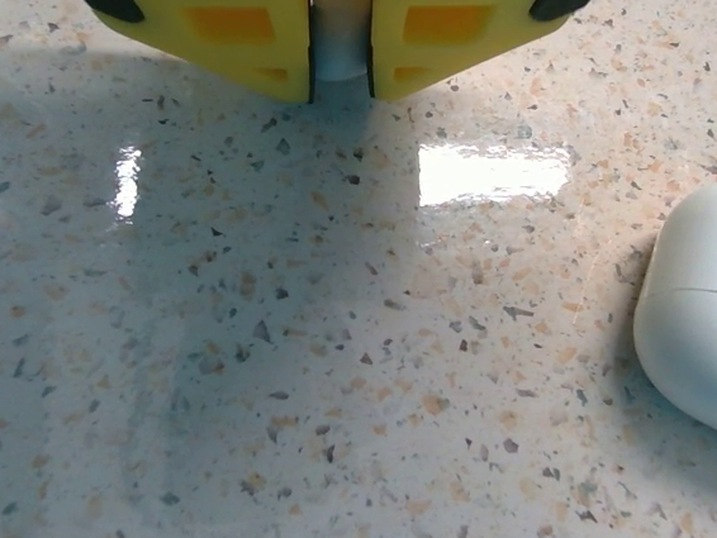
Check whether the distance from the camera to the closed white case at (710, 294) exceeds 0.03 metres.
yep
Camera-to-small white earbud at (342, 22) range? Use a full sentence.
The camera is 0.079 metres from the small white earbud at (342, 22).
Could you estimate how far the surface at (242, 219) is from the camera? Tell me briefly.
Close to 0.085 metres.
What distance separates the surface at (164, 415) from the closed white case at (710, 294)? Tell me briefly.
Around 0.083 metres.
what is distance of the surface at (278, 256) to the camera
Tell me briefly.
It's 0.084 metres away.
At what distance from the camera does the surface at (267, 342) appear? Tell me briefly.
Somewhere near 0.080 metres.
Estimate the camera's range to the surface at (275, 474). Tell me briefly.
0.074 metres or so.
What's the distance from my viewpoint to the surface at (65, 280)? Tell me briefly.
Roughly 0.077 metres from the viewpoint.
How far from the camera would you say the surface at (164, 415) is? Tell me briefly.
It's 0.074 metres away.
